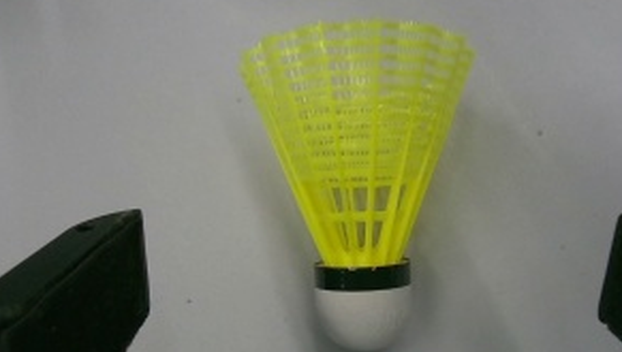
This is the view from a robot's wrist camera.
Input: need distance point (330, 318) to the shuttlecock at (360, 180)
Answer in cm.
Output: Taking depth into account, point (330, 318) and the shuttlecock at (360, 180) are 3.9 centimetres apart.
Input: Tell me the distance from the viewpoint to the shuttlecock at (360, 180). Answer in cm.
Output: The shuttlecock at (360, 180) lies at roughly 12.4 centimetres from the camera.
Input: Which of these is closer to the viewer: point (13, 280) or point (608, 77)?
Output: Looking at point (13, 280) and point (608, 77), what sits nearer the lens is point (13, 280).
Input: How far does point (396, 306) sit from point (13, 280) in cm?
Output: Taking depth into account, point (13, 280) and point (396, 306) are 9.0 centimetres apart.
